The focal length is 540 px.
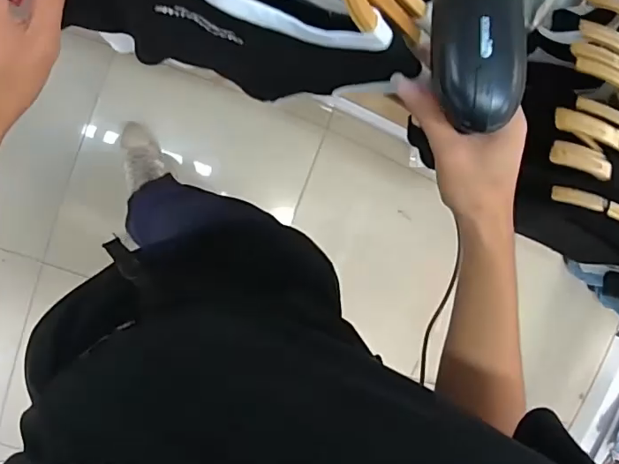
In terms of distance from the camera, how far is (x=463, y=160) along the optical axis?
0.365 metres

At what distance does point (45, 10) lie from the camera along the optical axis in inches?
10.18

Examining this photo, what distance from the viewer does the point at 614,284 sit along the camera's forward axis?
0.998 m

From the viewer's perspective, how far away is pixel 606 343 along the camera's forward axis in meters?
1.846

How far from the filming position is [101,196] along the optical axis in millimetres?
1196

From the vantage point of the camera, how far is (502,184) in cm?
37.4
